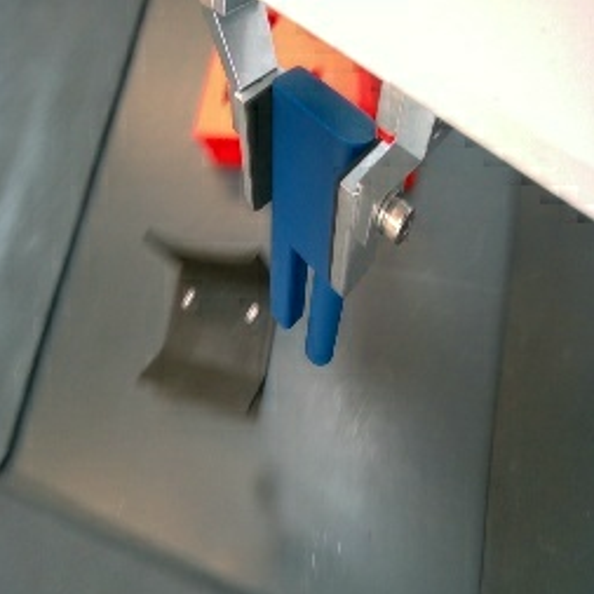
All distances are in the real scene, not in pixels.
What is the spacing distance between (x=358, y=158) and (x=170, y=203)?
37.4cm

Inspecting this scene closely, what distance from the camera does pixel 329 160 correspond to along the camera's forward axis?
117mm

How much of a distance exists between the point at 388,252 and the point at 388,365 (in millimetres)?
84

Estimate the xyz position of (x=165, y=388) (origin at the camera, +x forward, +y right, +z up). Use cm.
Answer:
(34.8, -12.6, -6.6)

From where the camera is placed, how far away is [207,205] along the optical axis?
426 mm

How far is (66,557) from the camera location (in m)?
0.347

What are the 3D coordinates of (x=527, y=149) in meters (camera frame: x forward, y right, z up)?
(0.067, 0.042, 0.020)

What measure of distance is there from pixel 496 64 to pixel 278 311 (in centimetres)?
13.5

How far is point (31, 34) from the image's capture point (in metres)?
0.451

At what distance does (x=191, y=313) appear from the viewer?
392mm

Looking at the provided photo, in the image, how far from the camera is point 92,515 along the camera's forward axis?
378 mm

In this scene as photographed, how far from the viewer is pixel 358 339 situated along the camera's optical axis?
0.352 metres

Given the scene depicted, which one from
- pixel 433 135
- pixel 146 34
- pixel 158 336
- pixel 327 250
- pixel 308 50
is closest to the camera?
pixel 433 135

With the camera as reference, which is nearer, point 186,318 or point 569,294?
point 569,294

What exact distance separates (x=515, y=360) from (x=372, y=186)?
25.9 centimetres

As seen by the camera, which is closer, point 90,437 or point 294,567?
point 294,567

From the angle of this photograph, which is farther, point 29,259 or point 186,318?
point 29,259

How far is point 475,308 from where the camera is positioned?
333mm

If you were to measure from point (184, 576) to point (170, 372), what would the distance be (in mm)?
143

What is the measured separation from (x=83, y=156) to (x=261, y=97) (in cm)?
44.6

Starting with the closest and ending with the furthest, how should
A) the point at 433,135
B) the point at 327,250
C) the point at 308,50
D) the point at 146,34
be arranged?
the point at 433,135, the point at 327,250, the point at 308,50, the point at 146,34

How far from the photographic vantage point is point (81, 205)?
1.529 ft

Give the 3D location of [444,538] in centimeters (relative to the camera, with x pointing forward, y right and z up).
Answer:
(30.1, 12.1, -14.9)
